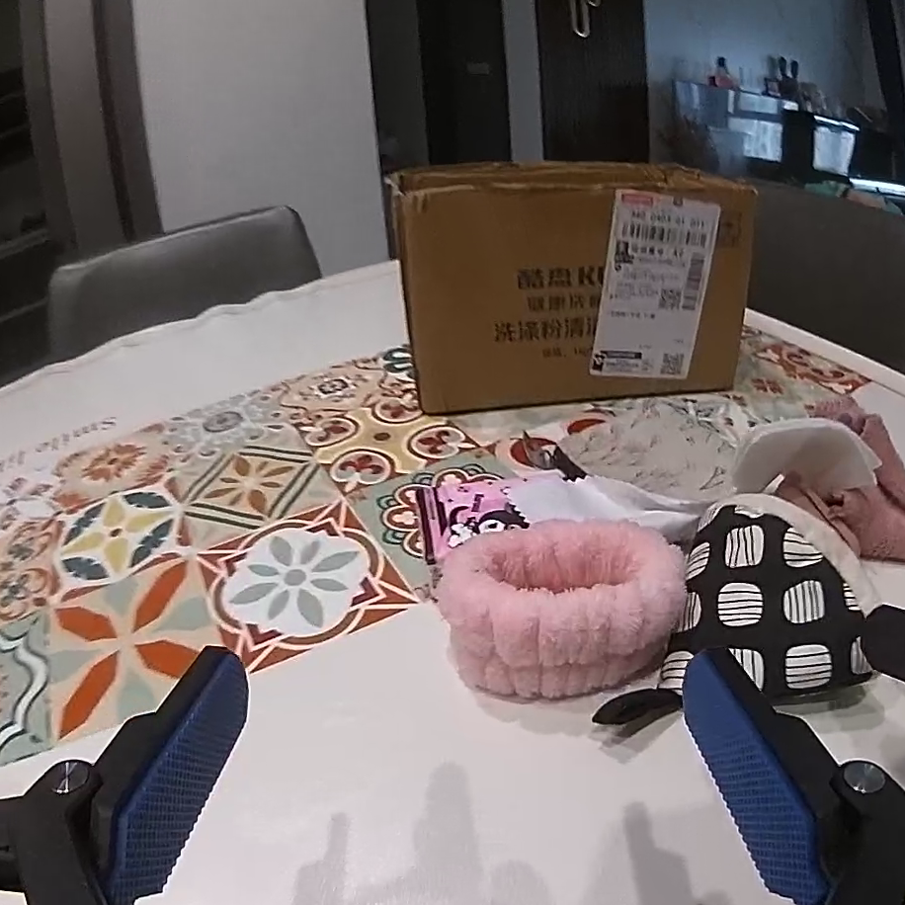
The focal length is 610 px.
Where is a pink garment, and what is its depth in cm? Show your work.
Location: (556, 608)
Edge pixels: (441, 613), (685, 605)
Apparent size = √((685 - 441)² + (613 - 605)²) = 244 px
Physical size ≈ 8.4 cm
Depth = focal length × physical size / apparent size = 610 × 8.4 / 244 = 21.0 cm
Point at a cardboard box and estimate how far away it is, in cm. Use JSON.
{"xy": [501, 246], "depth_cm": 34.0}
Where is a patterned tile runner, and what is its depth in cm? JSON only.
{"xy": [29, 617], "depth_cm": 26.6}
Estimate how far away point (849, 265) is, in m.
0.522
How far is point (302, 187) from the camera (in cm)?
139.5
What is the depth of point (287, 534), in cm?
31.6
